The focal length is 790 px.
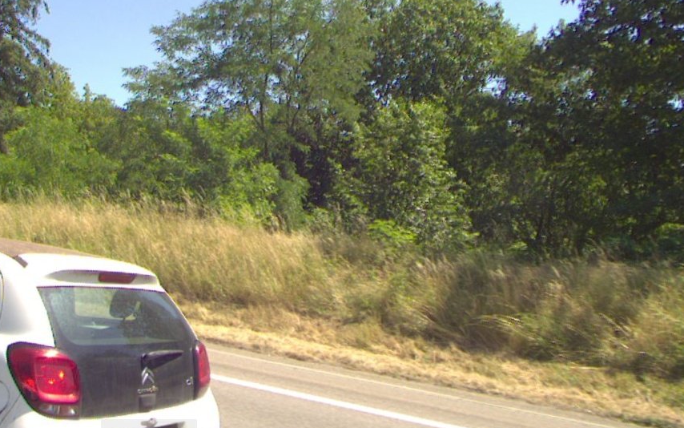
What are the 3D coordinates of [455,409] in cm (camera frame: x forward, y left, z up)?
(1109, -151, -259)

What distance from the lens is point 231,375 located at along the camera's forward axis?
9.54ft

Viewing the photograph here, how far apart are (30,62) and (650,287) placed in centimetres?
2560

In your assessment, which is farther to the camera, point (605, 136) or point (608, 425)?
point (605, 136)

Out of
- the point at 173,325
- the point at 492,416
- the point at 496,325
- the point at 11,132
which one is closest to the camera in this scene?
the point at 173,325

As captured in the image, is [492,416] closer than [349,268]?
Yes

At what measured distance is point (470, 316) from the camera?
1548 centimetres

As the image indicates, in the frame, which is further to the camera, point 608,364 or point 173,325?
point 608,364

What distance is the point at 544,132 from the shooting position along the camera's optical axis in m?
22.6

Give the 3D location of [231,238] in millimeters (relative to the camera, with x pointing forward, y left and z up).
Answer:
(19125, 2735, -575)

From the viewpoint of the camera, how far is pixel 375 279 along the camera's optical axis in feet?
53.4

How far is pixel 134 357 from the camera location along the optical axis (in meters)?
3.06

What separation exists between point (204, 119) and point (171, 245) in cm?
883

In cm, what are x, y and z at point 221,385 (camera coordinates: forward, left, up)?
(286, 45, -61)

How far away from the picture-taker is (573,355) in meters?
14.4

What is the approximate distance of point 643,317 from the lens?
14.7 meters

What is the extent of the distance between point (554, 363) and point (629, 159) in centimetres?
1362

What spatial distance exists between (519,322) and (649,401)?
275 cm

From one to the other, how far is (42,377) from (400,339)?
12431 millimetres

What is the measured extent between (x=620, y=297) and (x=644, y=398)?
272 cm

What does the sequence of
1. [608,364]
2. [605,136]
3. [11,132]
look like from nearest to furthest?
[608,364] < [605,136] < [11,132]

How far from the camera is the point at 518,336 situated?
14.8 meters

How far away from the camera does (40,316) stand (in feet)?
10.3
